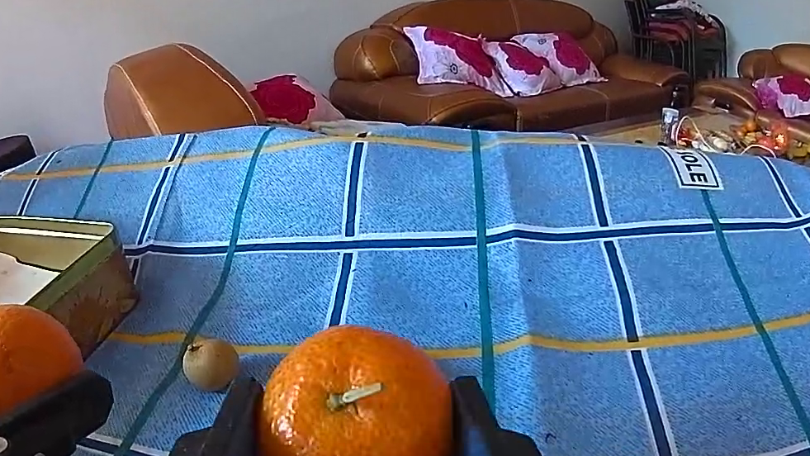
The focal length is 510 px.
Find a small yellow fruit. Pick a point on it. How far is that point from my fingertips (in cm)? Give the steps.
Where the fingertips would meet: pixel (355, 398), depth ≈ 12.9 cm
Small yellow fruit: pixel (210, 362), depth ≈ 22.6 cm
Ahead = object depth - fingertip depth = 22.6 - 12.9 = 9.7 cm
Right of the fingertips ≈ -6.7 cm
Down from the fingertips ≈ 1.2 cm
Straight-line distance = √(ahead² + right² + down²) = √(9.7² + (-6.7)² + 1.2²) = 11.8 cm
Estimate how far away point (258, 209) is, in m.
0.328
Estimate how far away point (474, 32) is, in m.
2.554
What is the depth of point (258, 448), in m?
0.100
